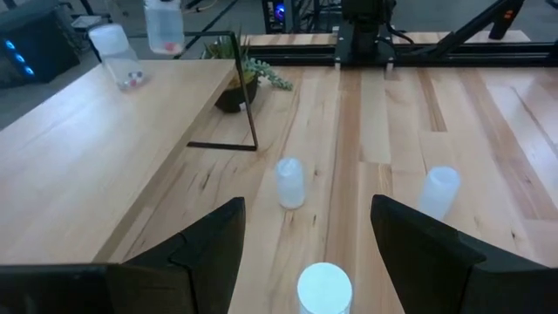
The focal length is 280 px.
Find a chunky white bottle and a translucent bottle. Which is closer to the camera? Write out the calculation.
Chunky white bottle: pixel (289, 173), depth ≈ 32.2 cm
Translucent bottle: pixel (107, 35), depth ≈ 28.8 cm
Comparison: 28.8 < 32.2
Answer: translucent bottle
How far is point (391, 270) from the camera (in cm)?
9.1
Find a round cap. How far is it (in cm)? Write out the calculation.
Position in the image: (324, 289)
Opposite edges: (297, 288), (351, 288)
Span in pixels = 351 - 297 = 54 px
Physical span ≈ 3.8 cm
Depth = focal length × physical span / span in pixels = 280 × 3.8 / 54 = 19.7 cm
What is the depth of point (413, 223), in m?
0.078
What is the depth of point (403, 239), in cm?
8.2
